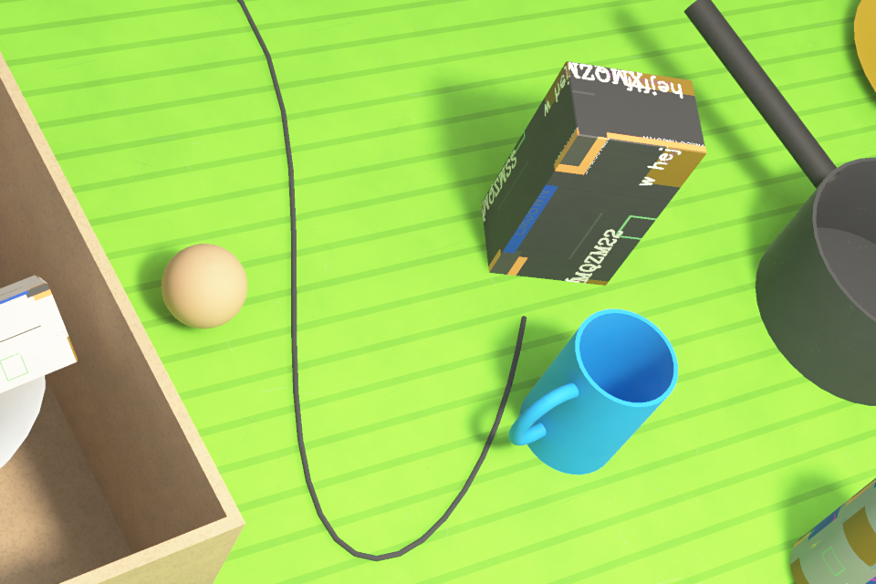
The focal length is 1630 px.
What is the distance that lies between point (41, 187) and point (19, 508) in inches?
7.85

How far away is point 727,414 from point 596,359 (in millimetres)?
129

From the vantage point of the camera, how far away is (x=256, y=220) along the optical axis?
116.1 centimetres

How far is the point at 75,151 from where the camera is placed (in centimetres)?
114.3

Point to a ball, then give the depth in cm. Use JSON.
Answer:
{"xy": [203, 286], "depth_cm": 105.7}

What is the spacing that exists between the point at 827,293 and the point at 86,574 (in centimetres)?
61.2

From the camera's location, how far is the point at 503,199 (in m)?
1.189

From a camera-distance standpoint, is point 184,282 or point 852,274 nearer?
point 184,282

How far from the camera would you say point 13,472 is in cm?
100.2

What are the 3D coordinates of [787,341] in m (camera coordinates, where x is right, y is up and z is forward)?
(0.266, -0.038, 1.242)

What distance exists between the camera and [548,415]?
43.37 inches

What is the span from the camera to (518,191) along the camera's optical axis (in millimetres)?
1160

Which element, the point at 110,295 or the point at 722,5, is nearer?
the point at 110,295

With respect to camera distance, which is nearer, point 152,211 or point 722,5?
point 152,211

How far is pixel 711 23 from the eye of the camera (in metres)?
1.245

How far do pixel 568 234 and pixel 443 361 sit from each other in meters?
0.128

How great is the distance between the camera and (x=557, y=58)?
1342mm

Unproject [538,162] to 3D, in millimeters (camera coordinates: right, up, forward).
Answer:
(70, 89, 1128)
